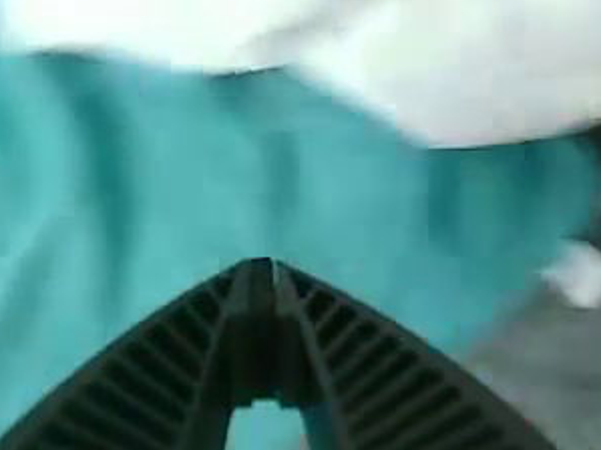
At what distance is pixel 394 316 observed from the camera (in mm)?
198

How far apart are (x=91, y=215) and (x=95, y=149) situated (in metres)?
0.01

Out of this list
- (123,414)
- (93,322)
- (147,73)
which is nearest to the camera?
(123,414)

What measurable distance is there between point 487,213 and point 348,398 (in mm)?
100

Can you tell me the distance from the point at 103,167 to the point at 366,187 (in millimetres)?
57

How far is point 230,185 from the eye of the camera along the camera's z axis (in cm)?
19.0

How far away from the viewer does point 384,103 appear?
183mm

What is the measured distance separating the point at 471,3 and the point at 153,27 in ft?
0.21

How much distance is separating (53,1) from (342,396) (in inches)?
4.11

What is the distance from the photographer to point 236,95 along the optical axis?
18.5 cm

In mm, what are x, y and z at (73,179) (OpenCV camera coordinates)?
(-48, -10, 192)

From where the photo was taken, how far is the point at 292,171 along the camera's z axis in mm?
193

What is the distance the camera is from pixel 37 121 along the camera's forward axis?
199 mm

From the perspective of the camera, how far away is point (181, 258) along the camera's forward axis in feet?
0.67

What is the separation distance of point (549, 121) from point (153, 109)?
8.2cm

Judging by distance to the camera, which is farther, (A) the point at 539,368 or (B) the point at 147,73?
(A) the point at 539,368

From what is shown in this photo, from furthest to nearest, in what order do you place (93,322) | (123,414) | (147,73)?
(93,322) > (147,73) > (123,414)

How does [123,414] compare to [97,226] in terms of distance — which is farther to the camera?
[97,226]

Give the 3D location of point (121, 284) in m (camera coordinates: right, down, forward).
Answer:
(-0.039, 0.013, 0.204)

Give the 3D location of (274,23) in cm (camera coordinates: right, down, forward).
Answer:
(-0.5, -3.7, 16.5)

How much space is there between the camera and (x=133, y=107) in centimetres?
19.5

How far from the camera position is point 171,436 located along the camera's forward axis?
0.326 ft

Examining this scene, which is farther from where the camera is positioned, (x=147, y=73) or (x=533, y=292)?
(x=533, y=292)
